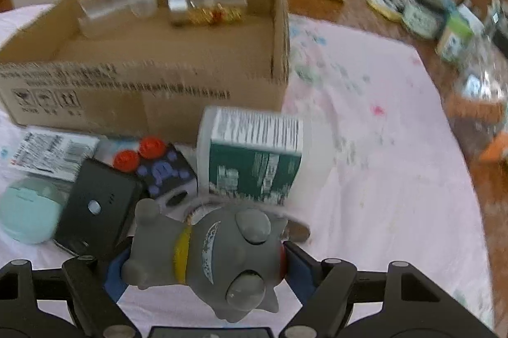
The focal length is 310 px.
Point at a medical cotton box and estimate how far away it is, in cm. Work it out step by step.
Position in the image: (252, 155)
Edge pixels: (196, 148), (332, 166)
Size in pixels = sqrt((332 - 196)**2 + (166 - 148)**2) = 137 px
True size ~ 8.2 cm
Distance = focal length * true size / size in pixels = 310 * 8.2 / 137 = 18.6 cm
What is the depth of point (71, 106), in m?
0.22
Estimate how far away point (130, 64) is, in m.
0.18
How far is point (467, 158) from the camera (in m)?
0.26
